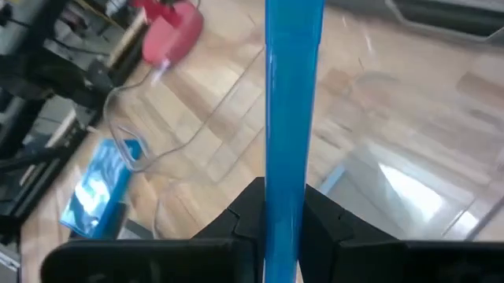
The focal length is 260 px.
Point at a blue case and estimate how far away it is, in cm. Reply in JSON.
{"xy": [102, 185], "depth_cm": 42.7}
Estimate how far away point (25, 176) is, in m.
0.65
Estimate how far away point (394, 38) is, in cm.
26.3
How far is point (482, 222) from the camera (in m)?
0.18
